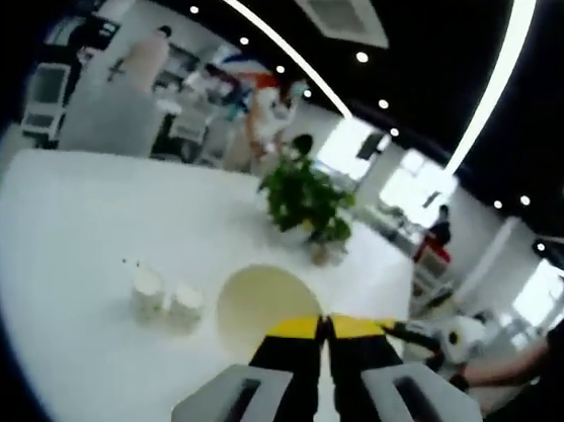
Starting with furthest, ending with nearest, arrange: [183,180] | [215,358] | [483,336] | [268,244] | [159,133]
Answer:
[159,133], [183,180], [268,244], [215,358], [483,336]

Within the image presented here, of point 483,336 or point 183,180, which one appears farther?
point 183,180

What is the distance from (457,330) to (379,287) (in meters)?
0.708

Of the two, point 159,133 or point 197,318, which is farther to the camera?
point 159,133

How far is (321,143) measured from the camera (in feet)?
20.378

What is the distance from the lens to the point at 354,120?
5726 mm

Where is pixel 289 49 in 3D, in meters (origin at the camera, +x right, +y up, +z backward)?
(-0.022, 2.976, -3.156)

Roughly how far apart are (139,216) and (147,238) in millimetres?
97

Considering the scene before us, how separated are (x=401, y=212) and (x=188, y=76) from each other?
5409mm

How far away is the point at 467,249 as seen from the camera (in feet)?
12.897

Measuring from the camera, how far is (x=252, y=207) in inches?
37.68

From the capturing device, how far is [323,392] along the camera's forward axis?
0.304 metres

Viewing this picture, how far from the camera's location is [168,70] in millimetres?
3341

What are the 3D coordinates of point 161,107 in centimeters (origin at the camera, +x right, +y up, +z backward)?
(-149.3, 122.2, -207.5)

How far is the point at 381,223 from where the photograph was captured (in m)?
3.149

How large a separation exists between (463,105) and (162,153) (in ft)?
14.546

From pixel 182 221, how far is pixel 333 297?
0.526 metres

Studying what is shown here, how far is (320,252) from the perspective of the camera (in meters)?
0.778

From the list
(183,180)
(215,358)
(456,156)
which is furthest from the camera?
(456,156)

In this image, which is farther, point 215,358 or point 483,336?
point 215,358

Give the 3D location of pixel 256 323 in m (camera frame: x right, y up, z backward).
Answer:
(-0.017, -0.065, -0.114)

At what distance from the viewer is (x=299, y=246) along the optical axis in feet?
2.781

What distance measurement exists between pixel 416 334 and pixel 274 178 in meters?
0.636
